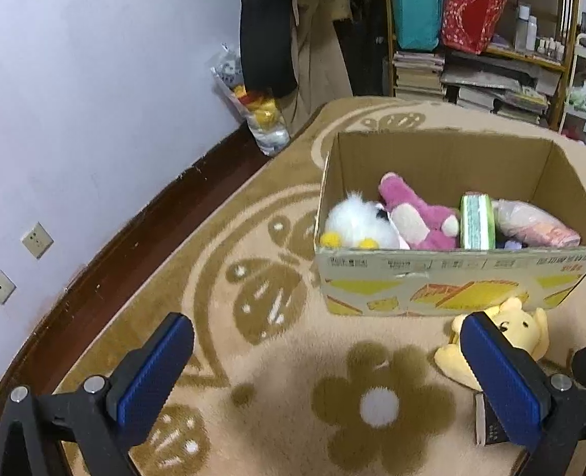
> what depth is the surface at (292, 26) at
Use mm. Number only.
903
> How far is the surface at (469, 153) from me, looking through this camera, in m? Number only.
0.278
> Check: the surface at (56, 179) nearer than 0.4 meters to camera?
No.
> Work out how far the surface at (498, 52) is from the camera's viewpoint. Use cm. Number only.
78.2
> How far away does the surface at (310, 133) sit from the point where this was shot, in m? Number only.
0.560
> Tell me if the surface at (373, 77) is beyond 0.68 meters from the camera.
Yes.
